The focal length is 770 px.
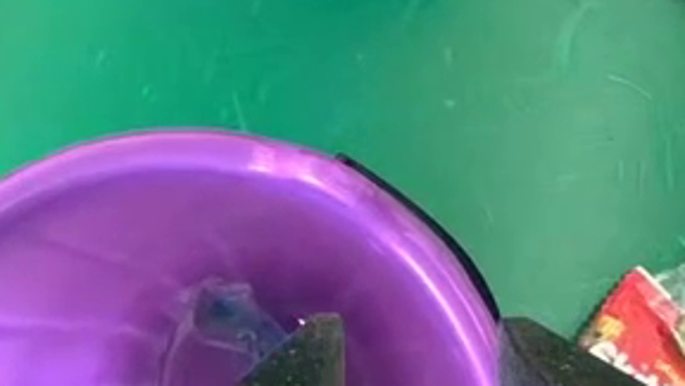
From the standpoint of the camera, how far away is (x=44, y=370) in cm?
25.2

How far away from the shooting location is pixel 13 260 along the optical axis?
206 mm

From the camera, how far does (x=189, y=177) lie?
0.623 feet

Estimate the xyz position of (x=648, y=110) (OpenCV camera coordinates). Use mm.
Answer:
(125, -34, 315)

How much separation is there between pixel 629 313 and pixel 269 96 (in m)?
0.169

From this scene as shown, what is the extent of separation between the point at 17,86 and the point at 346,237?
206 mm

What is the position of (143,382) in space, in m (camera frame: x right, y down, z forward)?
(-0.078, 0.075, 0.303)

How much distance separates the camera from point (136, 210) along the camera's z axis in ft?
0.696

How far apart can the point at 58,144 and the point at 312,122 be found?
0.353ft

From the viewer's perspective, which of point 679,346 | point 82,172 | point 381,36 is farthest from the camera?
point 381,36

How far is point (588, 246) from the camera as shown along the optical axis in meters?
0.310

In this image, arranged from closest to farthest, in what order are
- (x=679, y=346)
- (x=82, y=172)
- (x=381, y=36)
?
(x=82, y=172), (x=679, y=346), (x=381, y=36)

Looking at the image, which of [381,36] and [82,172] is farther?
[381,36]

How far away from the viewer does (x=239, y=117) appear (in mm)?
323

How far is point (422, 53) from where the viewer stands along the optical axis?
32.2cm

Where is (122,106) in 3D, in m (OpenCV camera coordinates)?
(-0.092, -0.036, 0.326)

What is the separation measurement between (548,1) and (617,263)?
0.112 metres

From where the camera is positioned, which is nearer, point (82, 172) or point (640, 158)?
point (82, 172)

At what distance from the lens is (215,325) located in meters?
0.305

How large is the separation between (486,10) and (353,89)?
0.212ft

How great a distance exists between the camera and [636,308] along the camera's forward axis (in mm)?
302

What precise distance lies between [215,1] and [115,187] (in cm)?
15.8

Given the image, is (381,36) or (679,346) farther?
(381,36)
